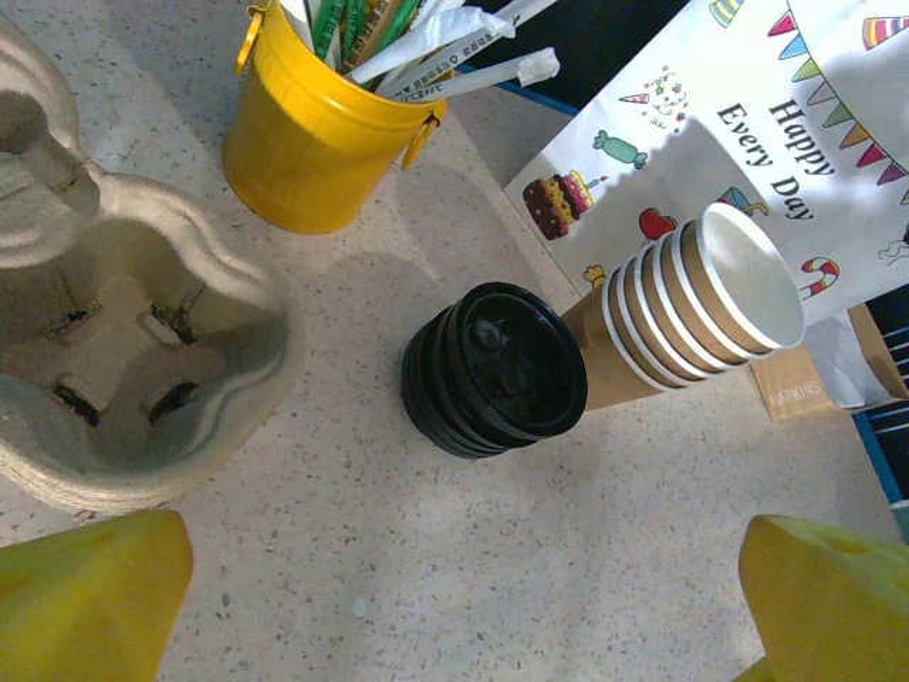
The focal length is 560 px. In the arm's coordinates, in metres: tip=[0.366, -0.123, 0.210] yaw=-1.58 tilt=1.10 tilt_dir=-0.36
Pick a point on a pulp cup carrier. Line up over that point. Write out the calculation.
Pulp cup carrier: at (114, 370)
Where the gripper would land: (212, 607)
Error right in the image ≈ -0.063 m
Error up in the image ≈ 0.076 m
Image right, in the arm's axes = (cos(yaw), sin(yaw)) = (cos(-1.58), sin(-1.58)) = (-0.009, -1.000)
Image up, in the arm's axes = (-sin(yaw), cos(yaw)) = (1.000, -0.009)
Move = error right * image right + error up * image up = -0.063 * (-0.009, -1.000) + 0.076 * (1.000, -0.009) = (0.077, 0.062) m
Goal = tip + move = (0.366, -0.123) + (0.077, 0.062) = (0.443, -0.061) m
Length of the move = sqrt(0.077^2 + 0.062^2) = 0.099 m
Lined up to begin with (within 0.02 m)? 0.099 >= 0.02, so no
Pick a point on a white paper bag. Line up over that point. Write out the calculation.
White paper bag: at (767, 128)
Where the gripper would land: (212, 607)
Error right in the image ≈ 0.224 m
Error up in the image ≈ 0.259 m
Image right, in the arm's axes = (cos(yaw), sin(yaw)) = (cos(-1.58), sin(-1.58)) = (-0.009, -1.000)
Image up, in the arm's axes = (-sin(yaw), cos(yaw)) = (1.000, -0.009)
Move = error right * image right + error up * image up = 0.224 * (-0.009, -1.000) + 0.259 * (1.000, -0.009) = (0.257, -0.226) m
Goal = tip + move = (0.366, -0.123) + (0.257, -0.226) = (0.623, -0.349) m
Length of the move = sqrt(0.257^2 + (-0.226)^2) = 0.342 m
Lined up to begin with (within 0.02 m)? 0.342 >= 0.02, so no
